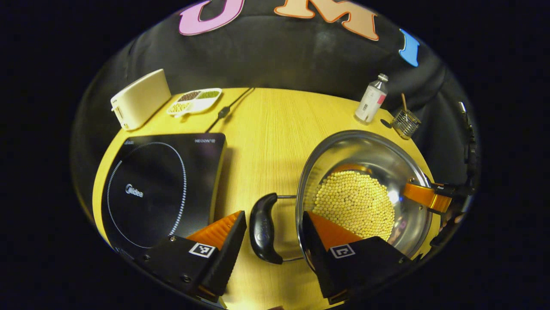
**Question:** Say the depth of the yellow table at (x=266, y=129). Report lengths in centimeters. No need to be exact. Return JSON.
**Answer:** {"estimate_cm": 28}

**Question:** Work out how far the steel pot at (x=365, y=189) is from the camera's viewpoint. Report lengths in centimeters. No need to be exact. Return JSON.
**Answer:** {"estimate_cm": 19}

**Question:** Let me know the depth of the black cooktop at (x=163, y=189). Report lengths in centimeters. No need to be exact. Return JSON.
**Answer:** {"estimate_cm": 13}

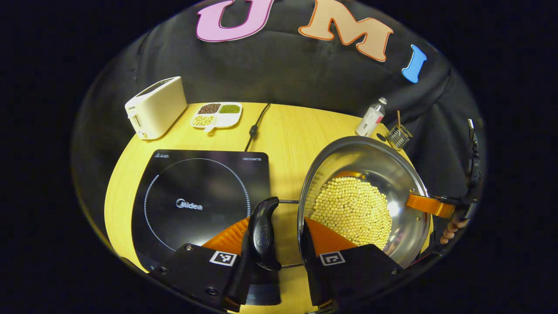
**Question:** Say the depth of the bean dish at (x=216, y=114). Report lengths in centimeters. No need to be exact. Return JSON.
**Answer:** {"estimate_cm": 39}

**Question:** Work out how far the black induction cooktop at (x=200, y=196) is from the camera's viewpoint. Report lengths in centimeters. No need to be exact. Return JSON.
**Answer:** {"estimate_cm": 19}

**Question:** Let me know the depth of the tabletop at (x=297, y=131). Report lengths in centimeters. No need to be exact. Return JSON.
**Answer:** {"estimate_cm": 41}

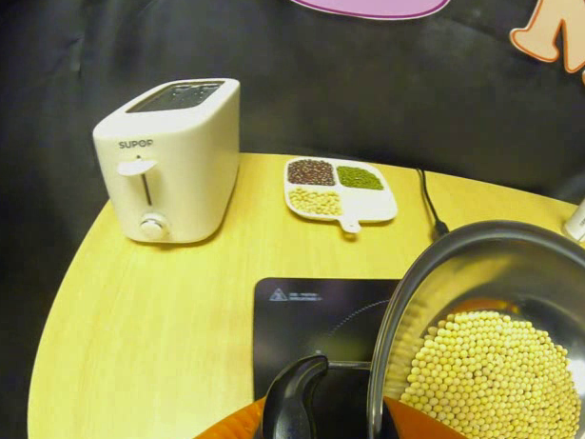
**Question:** Say the depth of the white toaster at (x=171, y=161). Report lengths in centimeters. No need to be exact. Return JSON.
**Answer:** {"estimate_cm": 25}

**Question:** Work out how far the steel pot at (x=528, y=290) is from the camera's viewpoint. Report lengths in centimeters. No need to be exact. Return JSON.
**Answer:** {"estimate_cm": 19}

**Question:** Let me know the depth of the yellow table at (x=147, y=338). Report lengths in centimeters. No need to be exact. Return JSON.
**Answer:** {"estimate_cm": 23}

